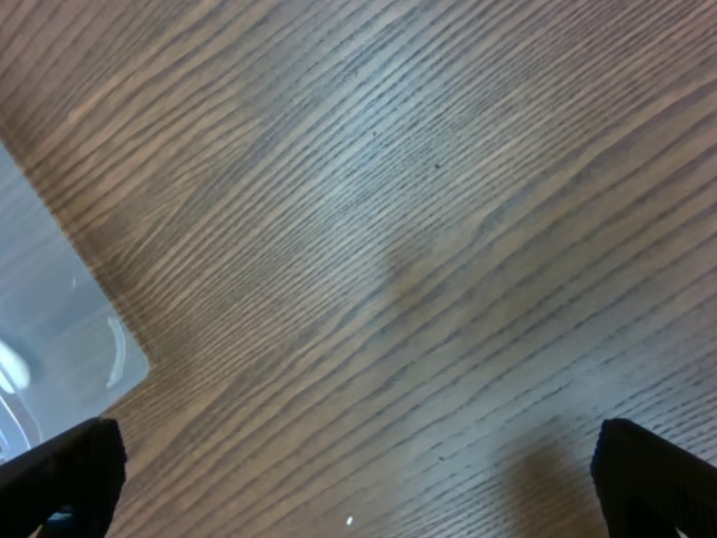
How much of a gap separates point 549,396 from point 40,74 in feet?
0.995

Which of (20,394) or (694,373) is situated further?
(20,394)

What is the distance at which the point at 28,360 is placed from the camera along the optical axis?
28.8 centimetres

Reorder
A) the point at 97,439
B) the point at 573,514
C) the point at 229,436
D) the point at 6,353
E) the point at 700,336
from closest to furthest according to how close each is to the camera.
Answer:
the point at 97,439
the point at 700,336
the point at 573,514
the point at 229,436
the point at 6,353

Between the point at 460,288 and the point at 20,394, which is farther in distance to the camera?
the point at 20,394

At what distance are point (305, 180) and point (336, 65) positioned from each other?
54 mm

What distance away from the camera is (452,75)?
21.6 cm

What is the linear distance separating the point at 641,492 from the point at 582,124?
0.551 ft

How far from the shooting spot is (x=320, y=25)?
8.80 inches

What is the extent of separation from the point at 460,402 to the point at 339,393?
0.196 feet

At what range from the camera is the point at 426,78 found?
0.716 ft

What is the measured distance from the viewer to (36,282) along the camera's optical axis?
0.278 m

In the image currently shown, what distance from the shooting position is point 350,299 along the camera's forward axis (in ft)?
0.795

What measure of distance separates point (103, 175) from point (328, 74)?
5.16 inches

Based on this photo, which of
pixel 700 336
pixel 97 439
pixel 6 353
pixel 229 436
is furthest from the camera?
pixel 6 353

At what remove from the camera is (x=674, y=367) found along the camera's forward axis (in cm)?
21.8

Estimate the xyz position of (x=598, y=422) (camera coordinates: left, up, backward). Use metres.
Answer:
(-0.110, -0.070, -0.228)

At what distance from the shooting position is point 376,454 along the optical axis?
253 mm

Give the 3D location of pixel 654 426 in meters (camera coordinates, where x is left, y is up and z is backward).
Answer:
(-0.133, -0.071, -0.223)

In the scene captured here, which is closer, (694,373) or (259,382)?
(694,373)

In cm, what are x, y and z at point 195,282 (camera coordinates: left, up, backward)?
(8.5, -0.7, -25.8)

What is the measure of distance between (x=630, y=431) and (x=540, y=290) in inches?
5.69

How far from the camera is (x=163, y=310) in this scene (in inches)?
10.41
